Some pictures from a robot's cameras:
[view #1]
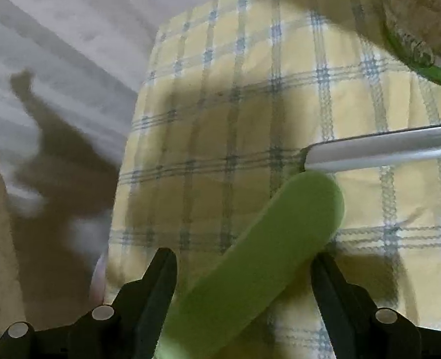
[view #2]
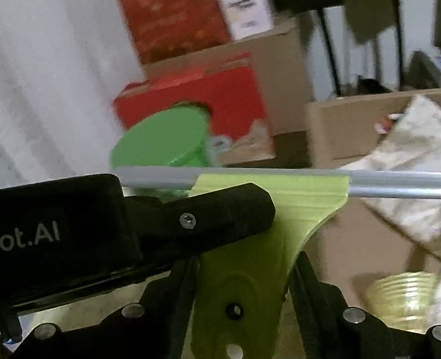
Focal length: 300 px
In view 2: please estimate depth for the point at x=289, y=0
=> 0.629 meters.
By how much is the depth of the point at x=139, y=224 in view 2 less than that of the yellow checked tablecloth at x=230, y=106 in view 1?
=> 0.120 meters.
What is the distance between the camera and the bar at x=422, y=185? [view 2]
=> 0.121 meters.
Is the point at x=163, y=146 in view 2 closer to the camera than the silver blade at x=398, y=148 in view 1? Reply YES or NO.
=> NO.
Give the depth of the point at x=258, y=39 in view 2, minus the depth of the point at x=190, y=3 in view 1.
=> 0.264 meters.
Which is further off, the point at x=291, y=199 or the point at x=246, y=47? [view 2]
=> The point at x=246, y=47.
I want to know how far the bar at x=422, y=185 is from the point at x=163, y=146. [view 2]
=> 0.207 meters.
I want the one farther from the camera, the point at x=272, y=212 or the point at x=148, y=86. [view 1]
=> The point at x=148, y=86.
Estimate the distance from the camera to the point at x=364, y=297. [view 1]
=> 0.084 meters.
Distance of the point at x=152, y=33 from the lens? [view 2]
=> 0.639 meters.
